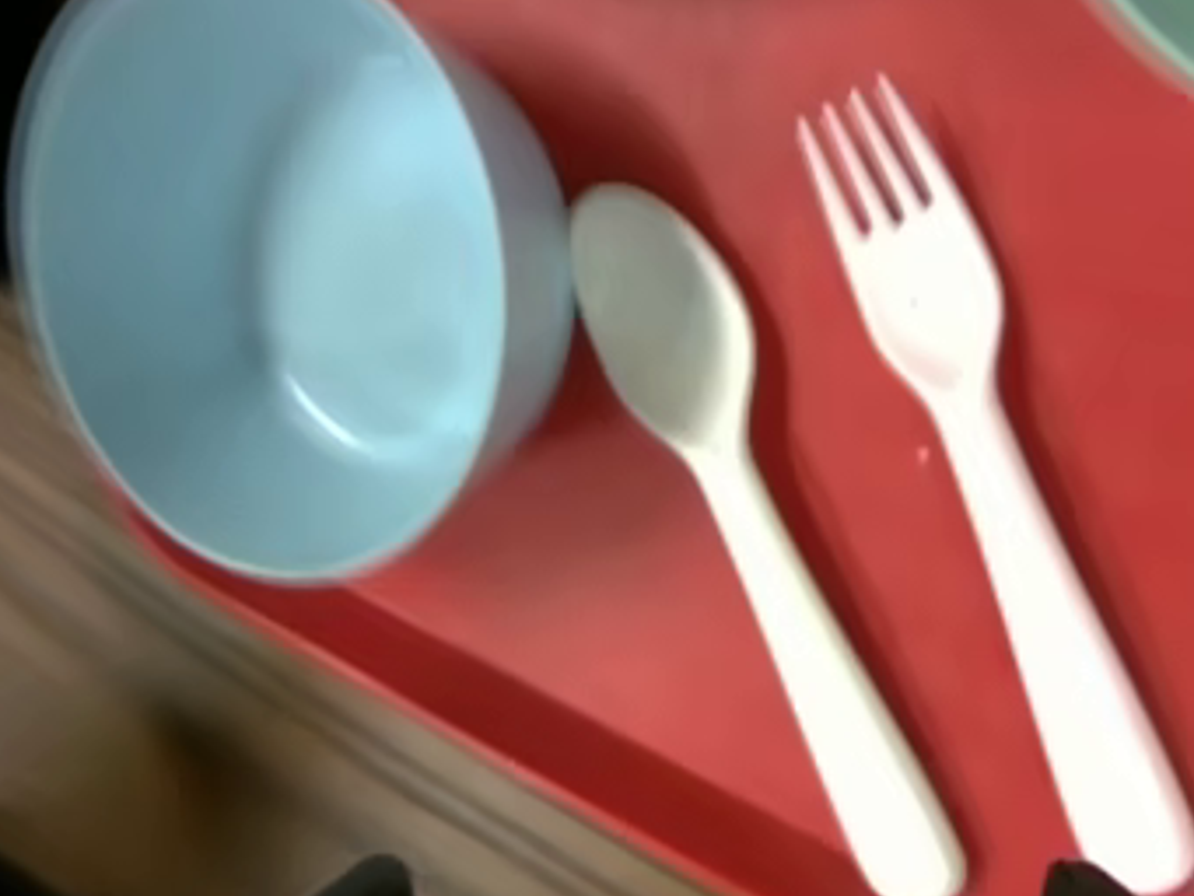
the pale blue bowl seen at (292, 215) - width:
121 mm
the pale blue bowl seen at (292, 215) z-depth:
262 mm
